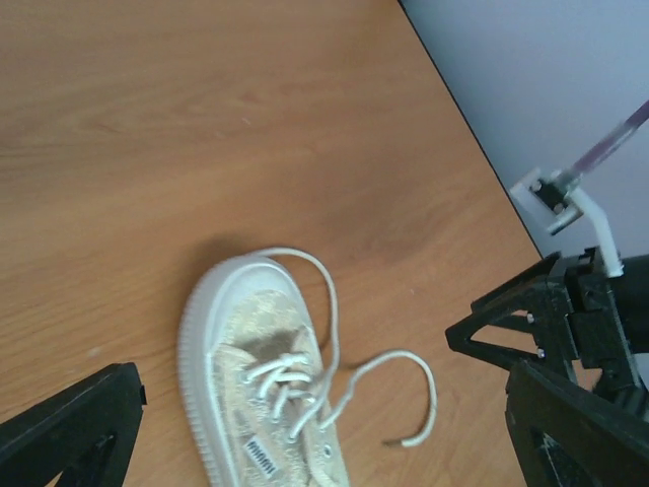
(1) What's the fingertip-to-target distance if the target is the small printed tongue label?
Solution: 180 millimeters
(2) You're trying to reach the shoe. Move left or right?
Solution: left
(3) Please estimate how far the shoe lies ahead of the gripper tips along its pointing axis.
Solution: 131 millimeters
